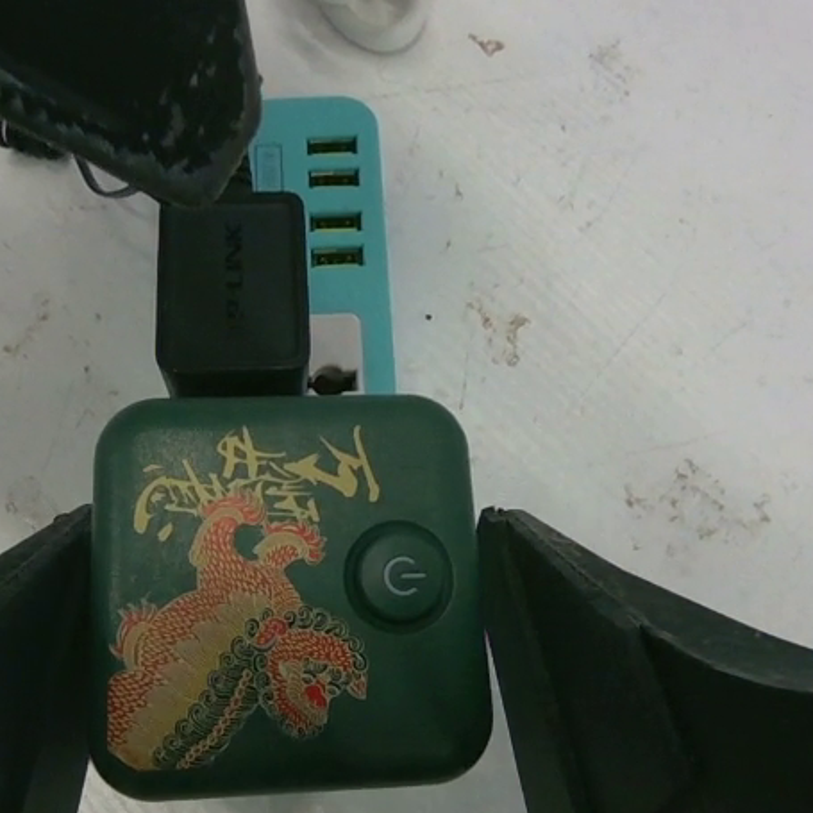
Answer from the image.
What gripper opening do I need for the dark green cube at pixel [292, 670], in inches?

2.1 inches, roughly.

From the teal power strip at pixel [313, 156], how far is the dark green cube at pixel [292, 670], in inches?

roughly 5.4 inches

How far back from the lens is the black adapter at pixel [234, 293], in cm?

It's 13.2 centimetres away.

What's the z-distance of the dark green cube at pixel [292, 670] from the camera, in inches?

That's 4.1 inches.

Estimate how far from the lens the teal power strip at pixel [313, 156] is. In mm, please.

I'd estimate 196 millimetres.

